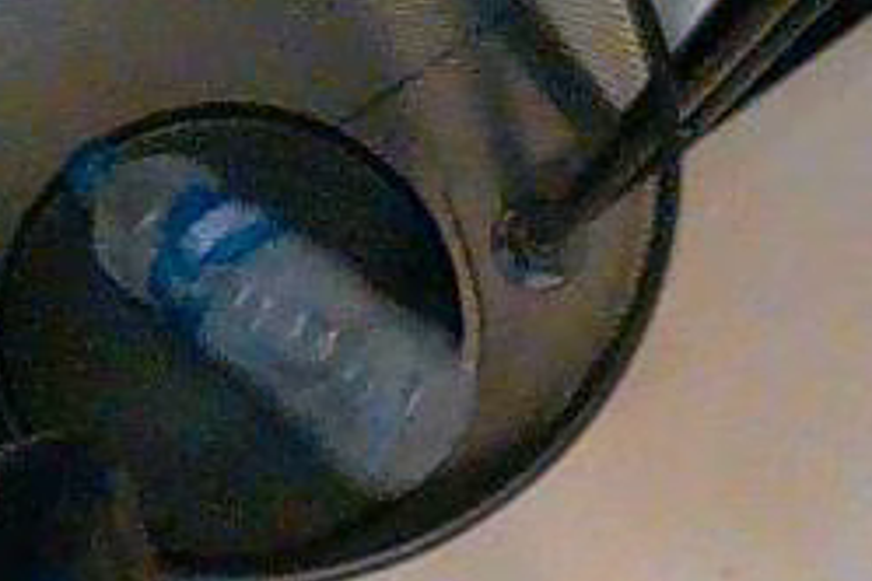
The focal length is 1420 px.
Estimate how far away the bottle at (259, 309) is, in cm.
56.8
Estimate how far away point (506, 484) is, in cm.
41.6
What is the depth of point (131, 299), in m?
0.59
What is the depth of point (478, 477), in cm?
45.0
